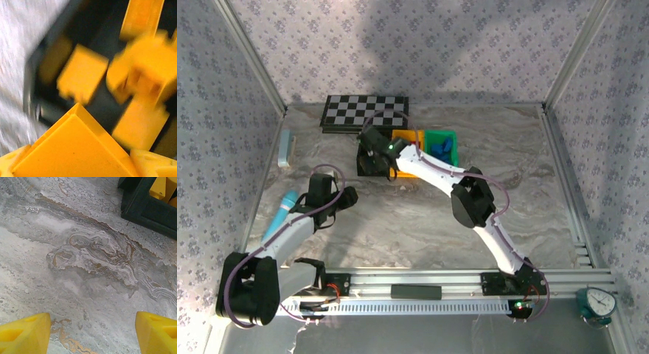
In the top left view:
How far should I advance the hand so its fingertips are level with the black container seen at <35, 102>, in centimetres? Approximately 6.4 centimetres
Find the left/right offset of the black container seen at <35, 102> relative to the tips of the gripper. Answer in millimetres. 39 millimetres to the left
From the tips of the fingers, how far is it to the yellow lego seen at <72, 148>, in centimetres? Approximately 3.2 centimetres
